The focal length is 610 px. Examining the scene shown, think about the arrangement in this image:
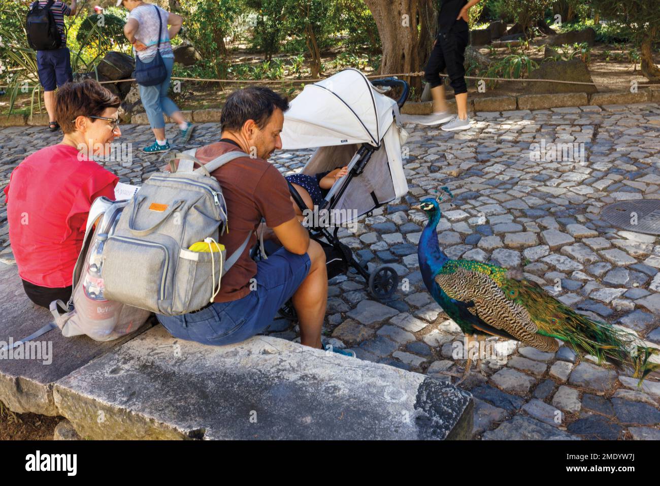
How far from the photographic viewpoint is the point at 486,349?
3865 millimetres

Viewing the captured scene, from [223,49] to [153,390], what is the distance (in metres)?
10.9

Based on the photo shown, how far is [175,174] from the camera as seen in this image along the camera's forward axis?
112 inches

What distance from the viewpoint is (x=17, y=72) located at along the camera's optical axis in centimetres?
1239

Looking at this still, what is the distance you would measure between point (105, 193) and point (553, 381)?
275cm

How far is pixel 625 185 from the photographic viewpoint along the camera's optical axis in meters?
5.99

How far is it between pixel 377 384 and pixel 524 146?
534 centimetres

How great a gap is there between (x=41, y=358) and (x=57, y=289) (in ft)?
1.29

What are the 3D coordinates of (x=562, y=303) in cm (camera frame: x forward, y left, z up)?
(351, -134, -35)

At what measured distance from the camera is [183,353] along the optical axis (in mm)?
3156

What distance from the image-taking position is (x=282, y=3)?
11.8 m

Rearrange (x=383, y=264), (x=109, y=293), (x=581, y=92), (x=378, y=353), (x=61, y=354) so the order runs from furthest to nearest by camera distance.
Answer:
(x=581, y=92) > (x=383, y=264) > (x=378, y=353) > (x=61, y=354) > (x=109, y=293)

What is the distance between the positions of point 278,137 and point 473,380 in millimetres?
1813

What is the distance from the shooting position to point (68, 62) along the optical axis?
29.7 ft

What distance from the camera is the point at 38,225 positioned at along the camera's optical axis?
324 cm

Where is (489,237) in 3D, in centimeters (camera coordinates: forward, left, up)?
(519, -136, 4)

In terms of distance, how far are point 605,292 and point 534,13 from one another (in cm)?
1123

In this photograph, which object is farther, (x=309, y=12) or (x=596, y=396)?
(x=309, y=12)

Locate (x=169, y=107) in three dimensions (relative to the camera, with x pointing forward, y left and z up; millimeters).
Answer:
(8375, 2208, 1868)

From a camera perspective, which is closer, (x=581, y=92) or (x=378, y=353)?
(x=378, y=353)

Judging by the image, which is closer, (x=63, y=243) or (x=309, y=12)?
(x=63, y=243)

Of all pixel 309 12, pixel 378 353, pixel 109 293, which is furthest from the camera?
pixel 309 12

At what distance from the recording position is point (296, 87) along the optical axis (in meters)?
11.0
